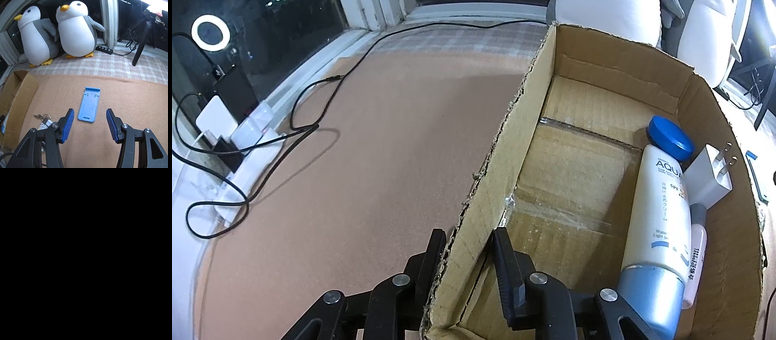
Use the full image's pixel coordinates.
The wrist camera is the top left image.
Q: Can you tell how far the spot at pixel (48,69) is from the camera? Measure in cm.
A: approx. 28.1 centimeters
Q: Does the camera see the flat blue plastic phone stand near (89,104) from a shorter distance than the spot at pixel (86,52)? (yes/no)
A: yes
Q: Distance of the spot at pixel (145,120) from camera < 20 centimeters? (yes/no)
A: yes
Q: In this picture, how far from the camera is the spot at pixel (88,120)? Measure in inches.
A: approx. 5.8 inches
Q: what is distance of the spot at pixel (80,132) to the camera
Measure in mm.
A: approx. 141 millimeters
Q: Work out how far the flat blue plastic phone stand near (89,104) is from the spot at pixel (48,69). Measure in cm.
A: approx. 21.2 centimeters
